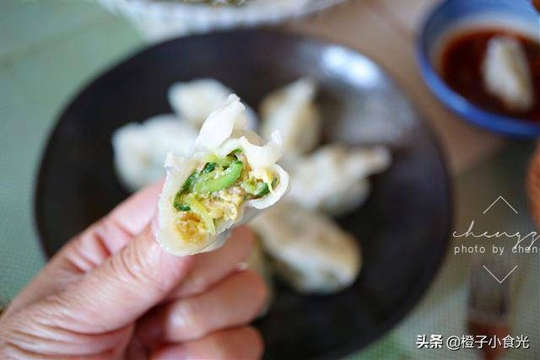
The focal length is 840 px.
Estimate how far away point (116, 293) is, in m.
0.264
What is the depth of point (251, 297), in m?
0.323
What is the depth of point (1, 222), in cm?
37.4
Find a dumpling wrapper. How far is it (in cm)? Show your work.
Pixel: (220, 145)
Edge pixels: (168, 251), (244, 106)
Size in pixels = sqrt((244 - 168)**2 + (251 - 106)**2) = 164 px
Physical size ~ 4.8 cm
Depth = focal length * physical size / size in pixels = 840 * 4.8 / 164 = 24.6 cm
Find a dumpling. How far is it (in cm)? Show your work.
Pixel: (218, 182)
Edge pixels: (168, 251), (254, 133)
Size in pixels = sqrt((254 - 168)**2 + (251 - 133)**2) = 146 px
Physical size ~ 4.4 cm
Depth = focal length * physical size / size in pixels = 840 * 4.4 / 146 = 25.3 cm
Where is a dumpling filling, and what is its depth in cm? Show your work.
Pixel: (218, 194)
Edge pixels: (175, 224), (264, 169)
Size in pixels = sqrt((264 - 175)**2 + (224 - 169)**2) = 105 px
Physical size ~ 3.2 cm
Depth = focal length * physical size / size in pixels = 840 * 3.2 / 105 = 25.6 cm
